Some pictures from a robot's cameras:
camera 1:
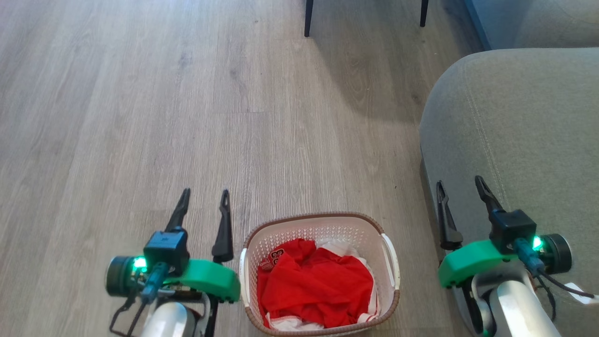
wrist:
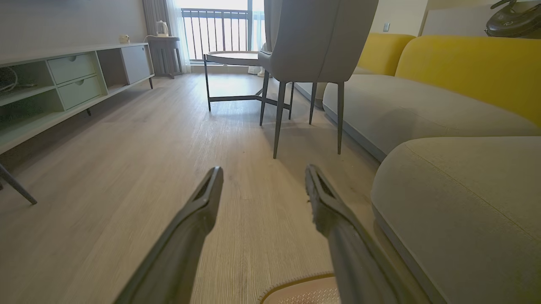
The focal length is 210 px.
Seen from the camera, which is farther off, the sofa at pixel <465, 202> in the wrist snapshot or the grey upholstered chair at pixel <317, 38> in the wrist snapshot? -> When the sofa at pixel <465, 202> in the wrist snapshot and the grey upholstered chair at pixel <317, 38> in the wrist snapshot are compared by camera distance, the farther is the grey upholstered chair.
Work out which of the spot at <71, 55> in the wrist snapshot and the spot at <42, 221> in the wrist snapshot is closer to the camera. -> Measured from the camera, the closer of the spot at <71, 55> in the wrist snapshot and the spot at <42, 221> in the wrist snapshot is the spot at <42, 221> in the wrist snapshot.
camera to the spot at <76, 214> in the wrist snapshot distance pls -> Seen from the camera, the spot at <76, 214> in the wrist snapshot lies at a depth of 30.4 inches.
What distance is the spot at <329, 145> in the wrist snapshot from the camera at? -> The distance from the camera to the spot at <329, 145> in the wrist snapshot is 52.0 inches.
